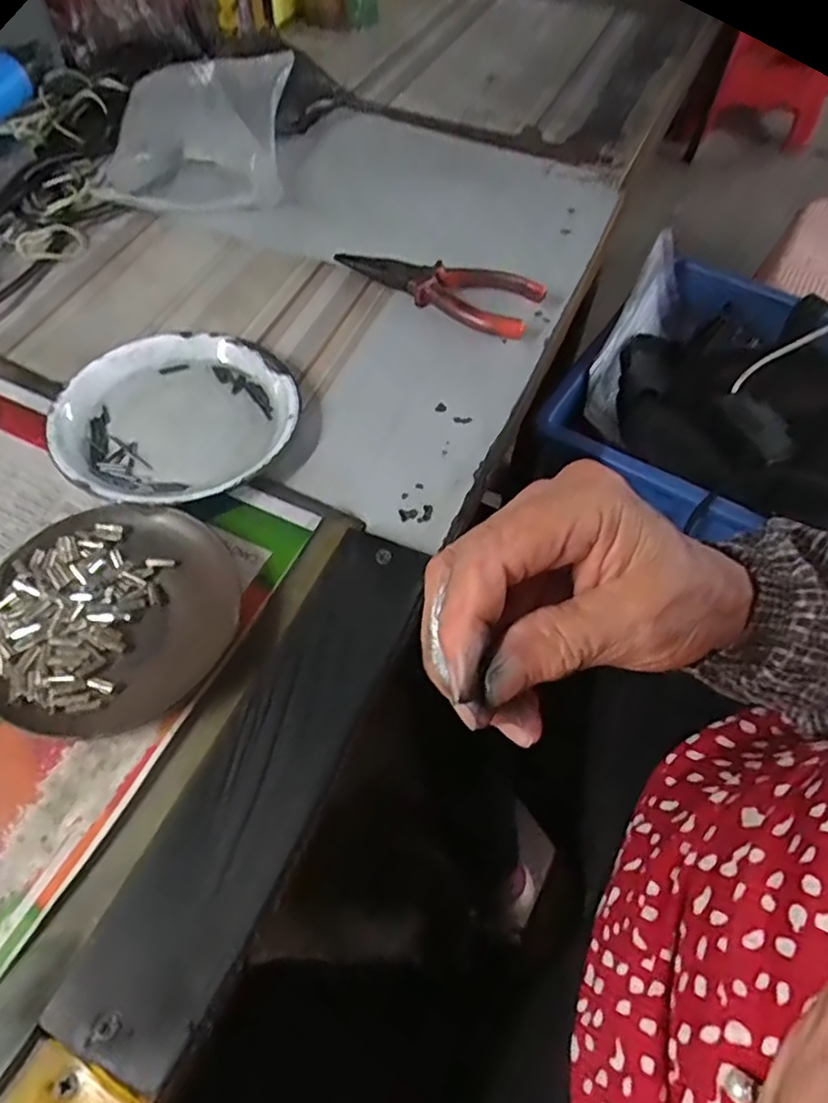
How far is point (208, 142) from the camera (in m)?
0.498
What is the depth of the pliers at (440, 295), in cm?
44.5
